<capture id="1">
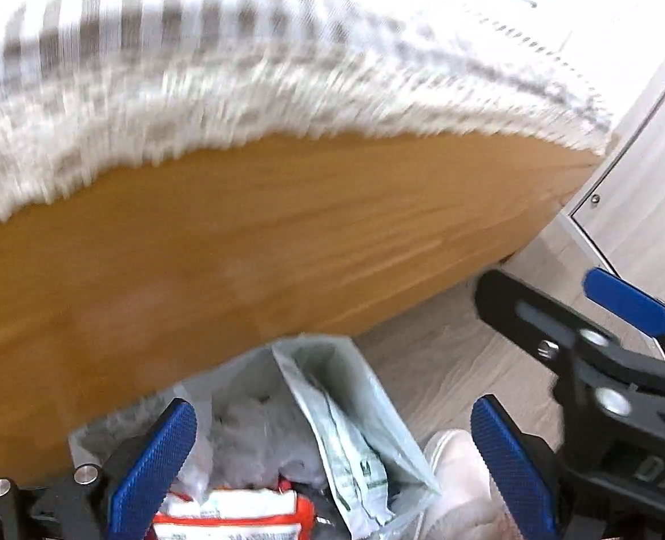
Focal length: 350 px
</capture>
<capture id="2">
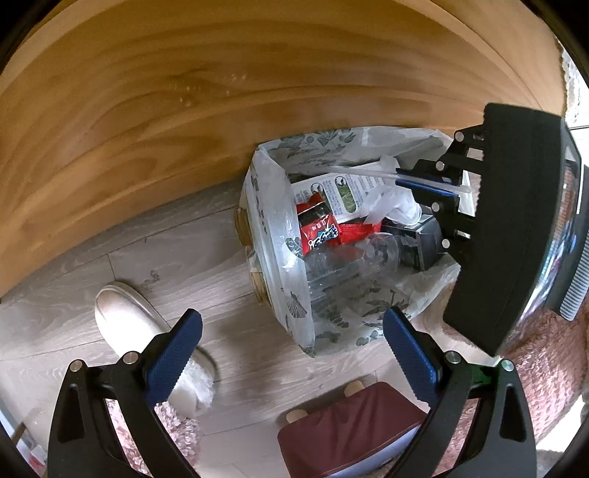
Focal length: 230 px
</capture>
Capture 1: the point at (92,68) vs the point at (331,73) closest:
point at (92,68)
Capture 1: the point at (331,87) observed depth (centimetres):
12
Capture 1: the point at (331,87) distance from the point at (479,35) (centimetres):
12
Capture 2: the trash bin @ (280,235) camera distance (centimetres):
18
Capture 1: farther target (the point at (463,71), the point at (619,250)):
point at (619,250)
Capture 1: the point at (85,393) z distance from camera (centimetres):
17
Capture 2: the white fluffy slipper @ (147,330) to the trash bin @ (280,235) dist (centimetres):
25
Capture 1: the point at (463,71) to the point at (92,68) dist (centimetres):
16
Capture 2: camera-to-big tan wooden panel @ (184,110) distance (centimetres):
8
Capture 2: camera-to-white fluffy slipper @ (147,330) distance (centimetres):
26
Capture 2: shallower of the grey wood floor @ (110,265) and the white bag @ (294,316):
white bag
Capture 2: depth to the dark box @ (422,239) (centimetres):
26
